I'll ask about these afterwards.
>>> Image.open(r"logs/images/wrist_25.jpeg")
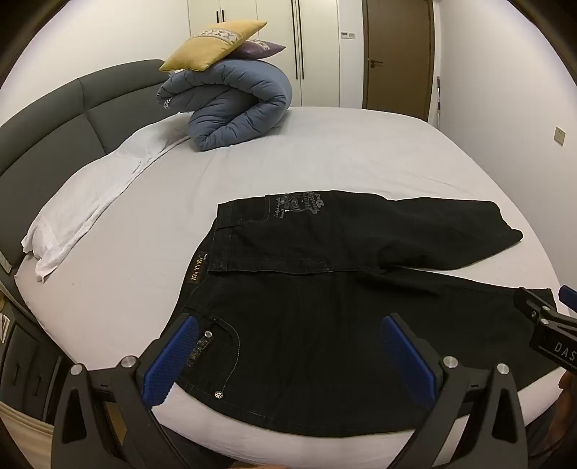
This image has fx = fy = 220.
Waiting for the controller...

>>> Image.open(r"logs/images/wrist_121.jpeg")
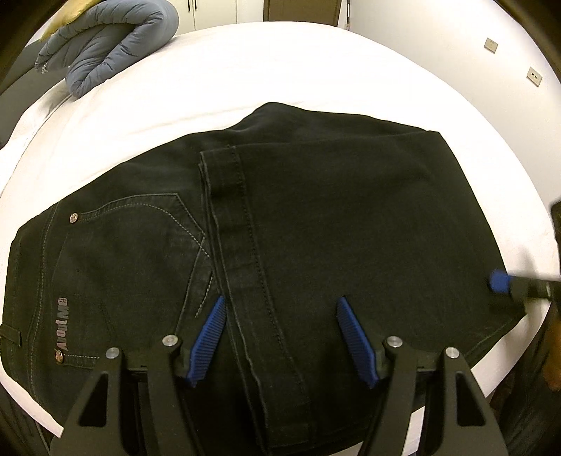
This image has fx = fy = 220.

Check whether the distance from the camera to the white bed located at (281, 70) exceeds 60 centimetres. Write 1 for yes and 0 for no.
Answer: 0
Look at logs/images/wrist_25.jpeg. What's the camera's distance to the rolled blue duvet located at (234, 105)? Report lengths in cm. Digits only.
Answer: 80.0
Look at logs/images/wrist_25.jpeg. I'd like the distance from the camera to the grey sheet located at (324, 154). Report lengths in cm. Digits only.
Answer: 66.9
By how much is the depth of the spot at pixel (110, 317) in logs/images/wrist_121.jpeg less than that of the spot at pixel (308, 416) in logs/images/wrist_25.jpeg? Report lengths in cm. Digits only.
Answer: 9.6
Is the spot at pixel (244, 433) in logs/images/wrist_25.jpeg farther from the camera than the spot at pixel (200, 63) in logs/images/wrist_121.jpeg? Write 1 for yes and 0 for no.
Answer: 0
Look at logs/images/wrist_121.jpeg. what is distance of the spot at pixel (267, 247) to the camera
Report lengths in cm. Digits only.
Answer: 12.5
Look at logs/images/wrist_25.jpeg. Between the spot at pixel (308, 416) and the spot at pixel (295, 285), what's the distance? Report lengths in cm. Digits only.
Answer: 19.0
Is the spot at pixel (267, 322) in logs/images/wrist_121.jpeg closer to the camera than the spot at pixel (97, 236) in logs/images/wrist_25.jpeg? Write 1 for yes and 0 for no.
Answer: 1
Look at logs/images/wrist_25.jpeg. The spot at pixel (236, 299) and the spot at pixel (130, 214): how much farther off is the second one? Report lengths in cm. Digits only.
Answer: 24.8
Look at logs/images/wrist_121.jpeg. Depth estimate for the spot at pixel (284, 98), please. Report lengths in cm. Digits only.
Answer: 22.8
